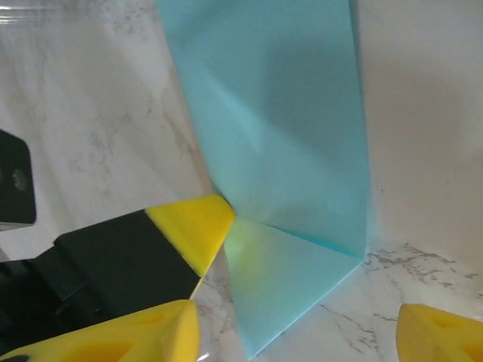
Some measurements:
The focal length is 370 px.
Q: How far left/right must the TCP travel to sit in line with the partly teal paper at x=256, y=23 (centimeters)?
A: left by 1.5
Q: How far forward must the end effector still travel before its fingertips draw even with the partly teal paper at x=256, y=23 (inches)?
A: 2.6
